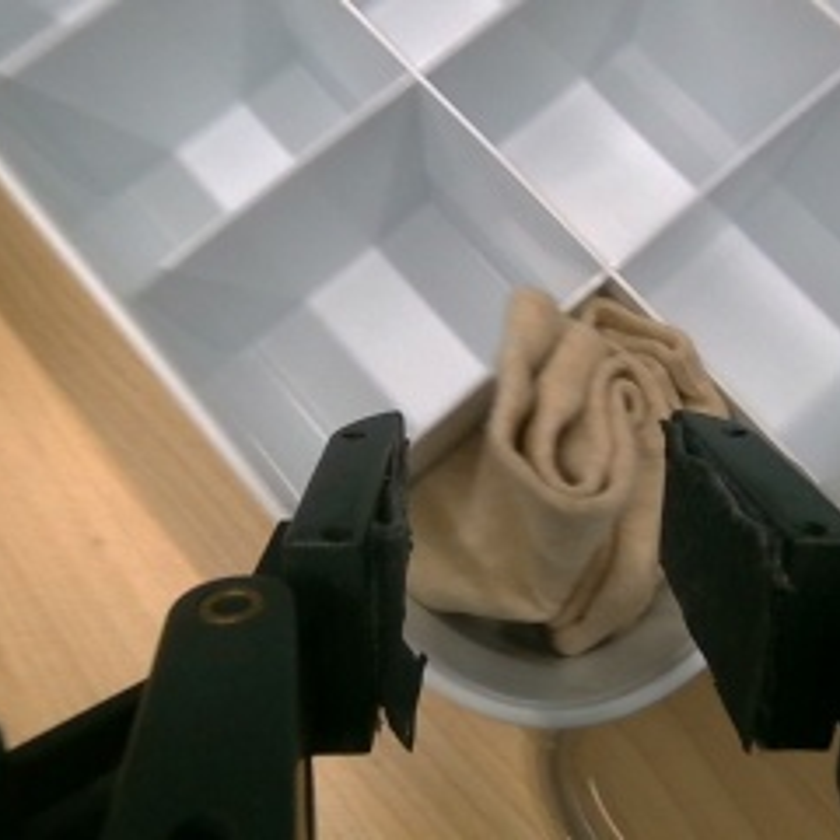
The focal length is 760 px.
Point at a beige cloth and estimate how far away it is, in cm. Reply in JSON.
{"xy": [537, 509], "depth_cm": 13.0}
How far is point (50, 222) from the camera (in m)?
0.138
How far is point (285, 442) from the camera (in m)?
0.195
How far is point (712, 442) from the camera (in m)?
0.088
